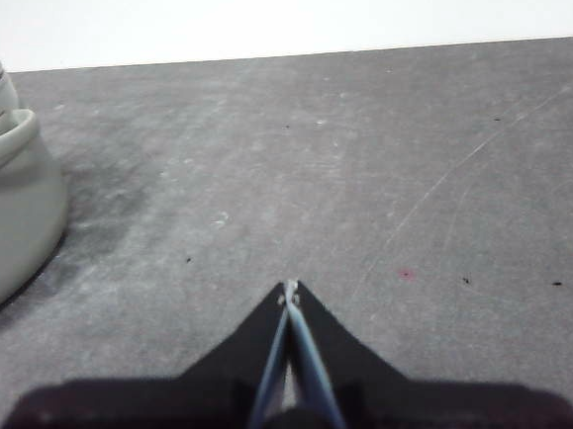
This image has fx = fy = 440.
Which is further off, point <127, 87> or point <449, 343>?
Options: point <127, 87> | point <449, 343>
point <127, 87>
I'm wondering how far point <319, 400> is from point <277, 81>.
Options: 109.4cm | 33.5cm | 60.6cm
60.6cm
I need to know which is nearer the camera, point <277, 81> or point <44, 191>.
Options: point <44, 191> | point <277, 81>
point <44, 191>
Can you see whether point <271, 191> or point <316, 422> is farther from the camera?
Options: point <271, 191> | point <316, 422>
point <271, 191>
Depth to point <319, 400>, please.
Options: 13.1cm | 8.5cm
8.5cm
